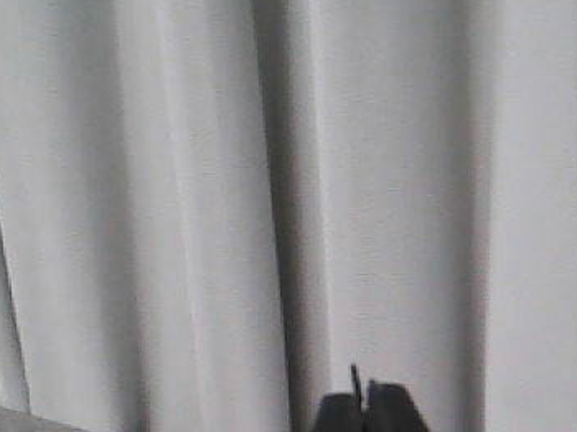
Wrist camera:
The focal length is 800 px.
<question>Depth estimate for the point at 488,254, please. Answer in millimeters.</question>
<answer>Close to 520 millimeters.</answer>
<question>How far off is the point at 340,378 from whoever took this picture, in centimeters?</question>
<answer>I'd say 58.1 centimeters.</answer>
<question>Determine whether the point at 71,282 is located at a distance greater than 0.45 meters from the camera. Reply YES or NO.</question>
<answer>YES</answer>
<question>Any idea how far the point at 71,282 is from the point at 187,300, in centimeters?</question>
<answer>I'd say 9.6 centimeters.</answer>
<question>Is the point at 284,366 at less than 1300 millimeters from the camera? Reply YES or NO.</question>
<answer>YES</answer>
